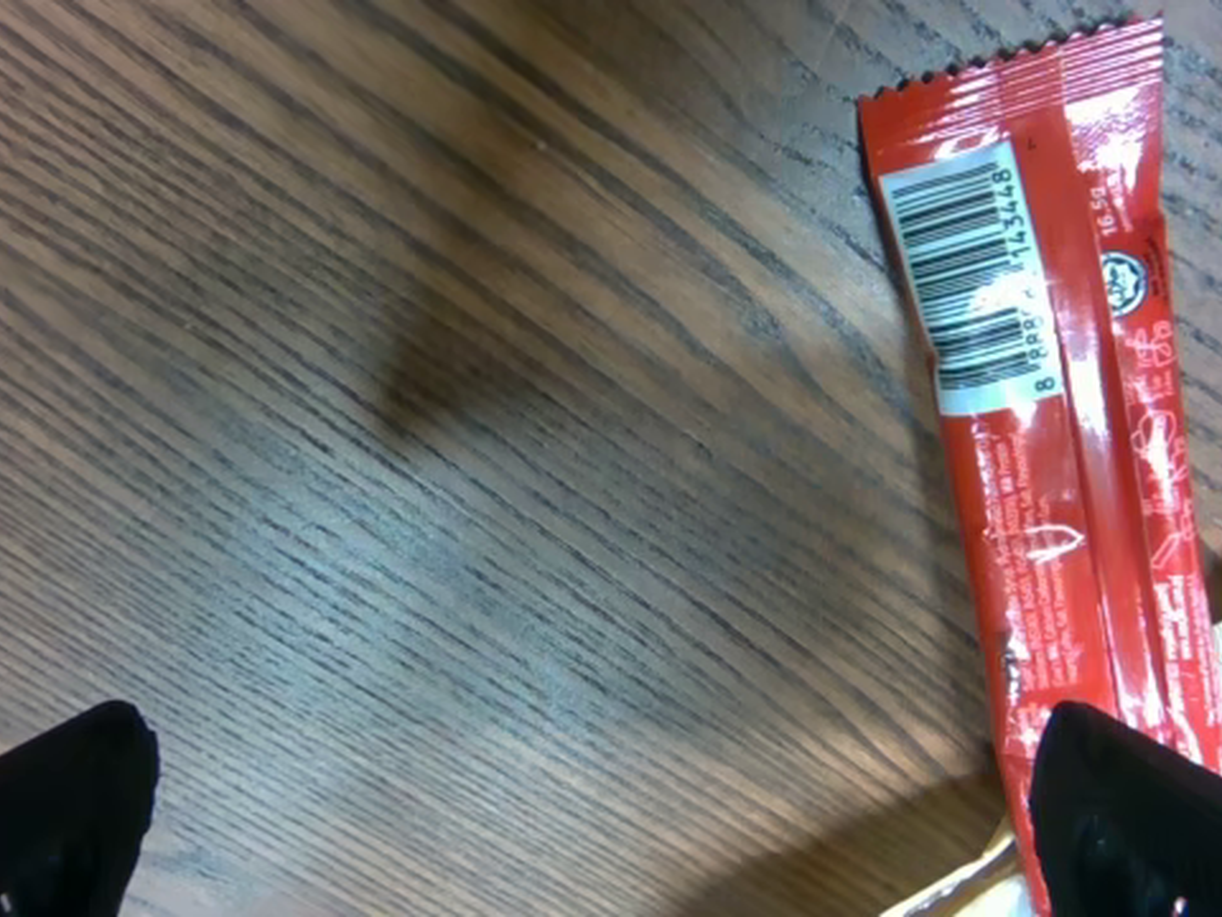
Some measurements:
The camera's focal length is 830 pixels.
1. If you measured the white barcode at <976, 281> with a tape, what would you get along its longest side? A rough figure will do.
3 cm
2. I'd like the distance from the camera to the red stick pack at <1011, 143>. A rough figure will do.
10 cm
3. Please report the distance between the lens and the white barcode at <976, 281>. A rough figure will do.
11 cm
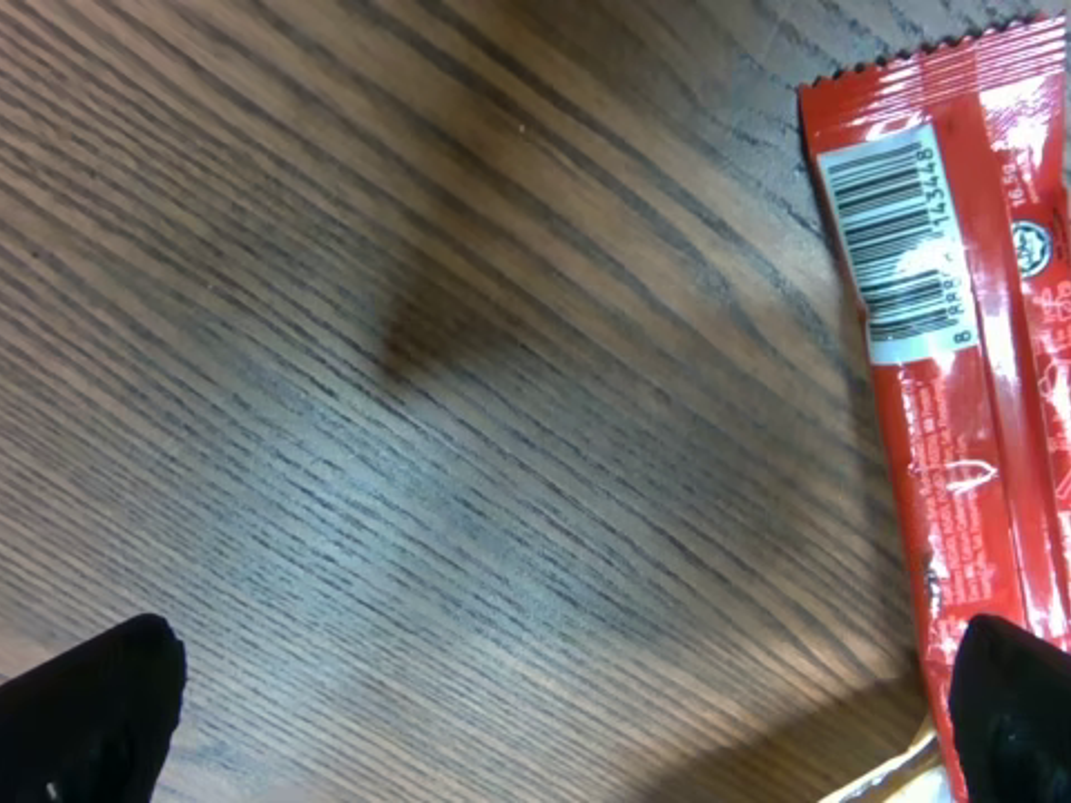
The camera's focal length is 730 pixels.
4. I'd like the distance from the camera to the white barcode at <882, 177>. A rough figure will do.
10 cm
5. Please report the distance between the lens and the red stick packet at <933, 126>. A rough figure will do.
10 cm
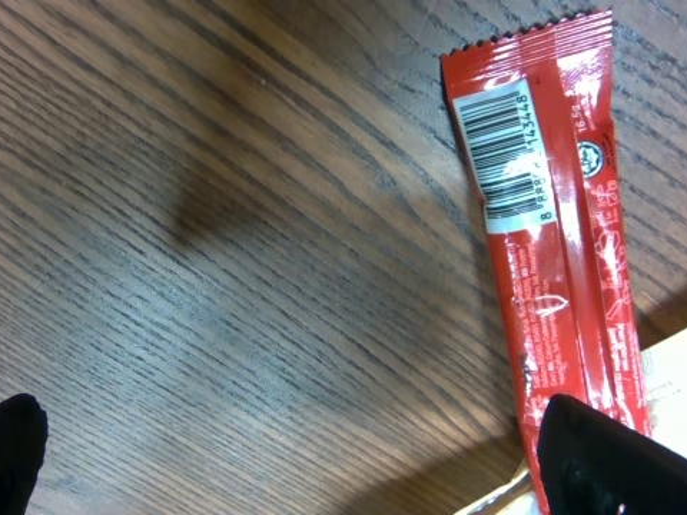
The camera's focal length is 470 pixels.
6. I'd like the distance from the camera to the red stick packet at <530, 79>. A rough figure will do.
10 cm
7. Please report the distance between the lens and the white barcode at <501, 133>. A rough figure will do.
10 cm
